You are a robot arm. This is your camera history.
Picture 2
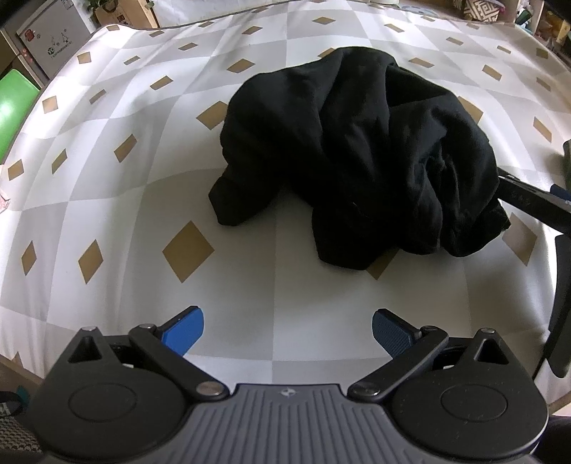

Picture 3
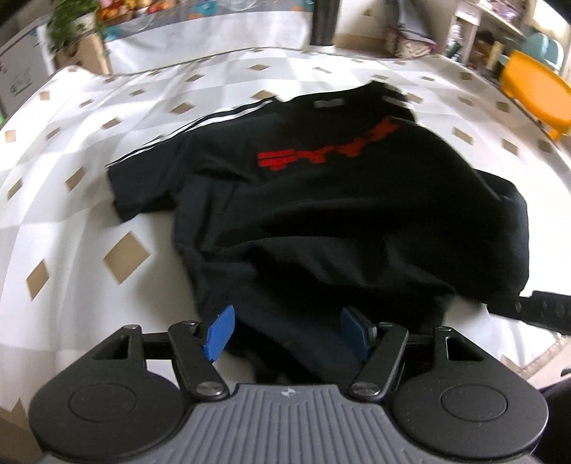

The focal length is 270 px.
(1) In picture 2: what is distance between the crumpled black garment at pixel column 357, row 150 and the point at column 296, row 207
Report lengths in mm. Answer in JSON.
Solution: {"estimate_mm": 99}
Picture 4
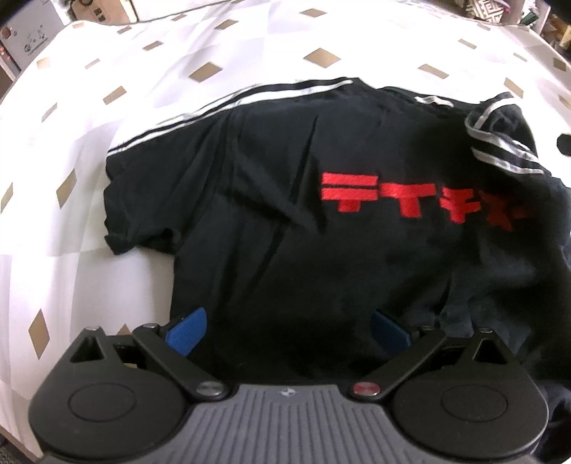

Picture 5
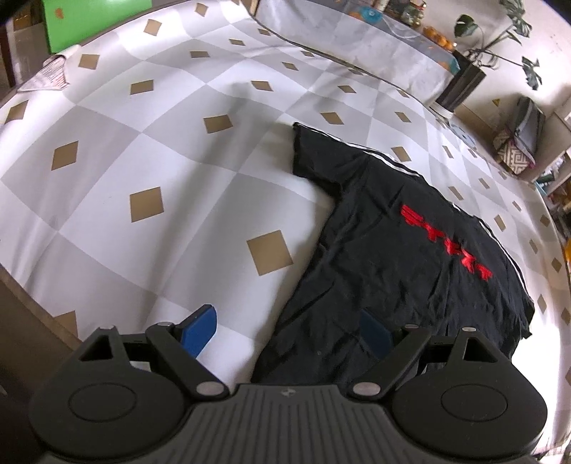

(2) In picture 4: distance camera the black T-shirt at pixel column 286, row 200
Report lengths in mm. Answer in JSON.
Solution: {"estimate_mm": 173}
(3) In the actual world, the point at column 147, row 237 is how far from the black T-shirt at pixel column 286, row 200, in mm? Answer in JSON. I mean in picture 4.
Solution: {"estimate_mm": 102}
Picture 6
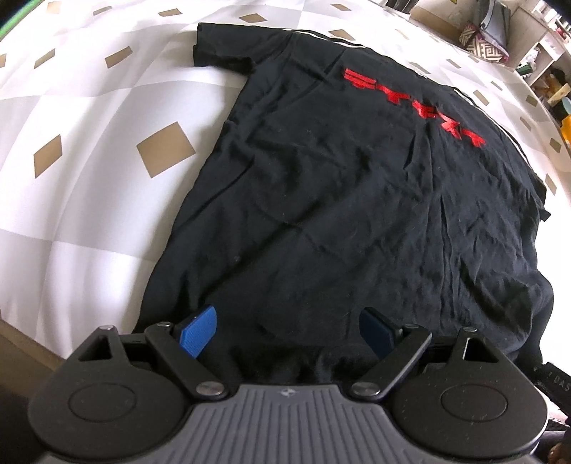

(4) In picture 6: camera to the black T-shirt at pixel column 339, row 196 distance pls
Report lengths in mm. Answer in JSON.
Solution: {"estimate_mm": 217}
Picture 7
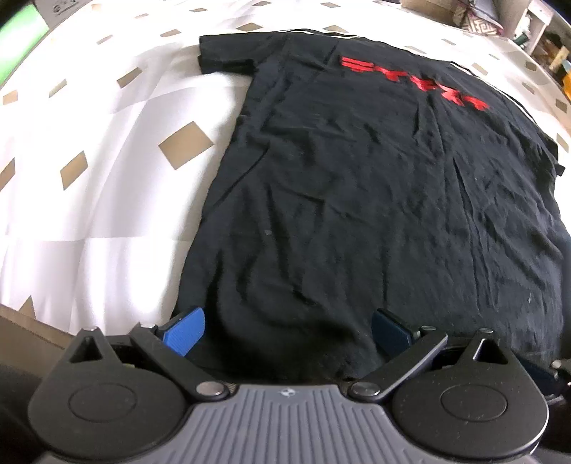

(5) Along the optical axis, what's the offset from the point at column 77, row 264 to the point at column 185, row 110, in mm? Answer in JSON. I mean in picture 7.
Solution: {"estimate_mm": 51}
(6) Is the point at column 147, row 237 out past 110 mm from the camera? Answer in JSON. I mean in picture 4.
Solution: {"estimate": true}
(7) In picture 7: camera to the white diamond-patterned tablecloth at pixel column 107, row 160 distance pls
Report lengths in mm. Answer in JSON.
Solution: {"estimate_mm": 220}
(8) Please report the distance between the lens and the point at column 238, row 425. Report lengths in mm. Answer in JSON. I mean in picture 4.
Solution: {"estimate_mm": 48}
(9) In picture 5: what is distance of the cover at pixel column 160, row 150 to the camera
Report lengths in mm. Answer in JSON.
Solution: {"estimate_mm": 312}
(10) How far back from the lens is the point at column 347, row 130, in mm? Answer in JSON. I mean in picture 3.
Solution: {"estimate_mm": 277}
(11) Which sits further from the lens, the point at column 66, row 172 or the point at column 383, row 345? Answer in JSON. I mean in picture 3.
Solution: {"estimate": "point at column 66, row 172"}
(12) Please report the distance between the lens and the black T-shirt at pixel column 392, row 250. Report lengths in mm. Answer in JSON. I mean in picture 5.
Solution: {"estimate_mm": 343}
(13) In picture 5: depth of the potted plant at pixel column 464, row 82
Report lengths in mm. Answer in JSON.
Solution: {"estimate_mm": 1129}
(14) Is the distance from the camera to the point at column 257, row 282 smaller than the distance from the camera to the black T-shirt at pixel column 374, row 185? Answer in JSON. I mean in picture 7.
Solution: {"estimate": true}
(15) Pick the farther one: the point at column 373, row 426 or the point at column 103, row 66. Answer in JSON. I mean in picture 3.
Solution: {"estimate": "point at column 103, row 66"}
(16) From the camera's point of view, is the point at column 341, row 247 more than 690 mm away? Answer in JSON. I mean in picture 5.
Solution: {"estimate": false}
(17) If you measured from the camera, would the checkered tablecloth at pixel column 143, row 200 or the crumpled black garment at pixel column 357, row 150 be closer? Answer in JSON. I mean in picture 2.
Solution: {"estimate": "crumpled black garment"}
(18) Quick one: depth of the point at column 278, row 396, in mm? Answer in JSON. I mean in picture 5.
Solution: {"estimate_mm": 60}
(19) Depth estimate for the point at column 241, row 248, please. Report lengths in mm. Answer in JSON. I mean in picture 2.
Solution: {"estimate_mm": 232}
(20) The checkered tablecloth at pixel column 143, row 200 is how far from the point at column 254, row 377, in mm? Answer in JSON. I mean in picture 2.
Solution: {"estimate_mm": 231}
